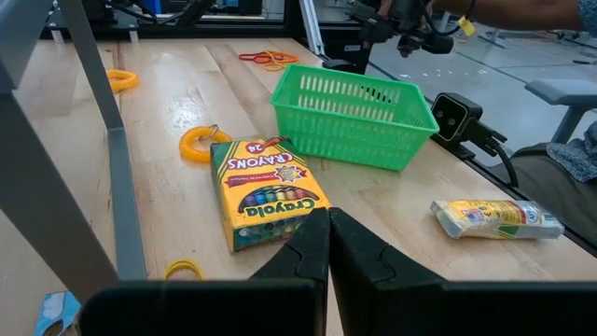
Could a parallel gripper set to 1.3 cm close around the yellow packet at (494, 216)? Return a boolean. false
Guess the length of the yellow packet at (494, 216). approx. 10.1 cm
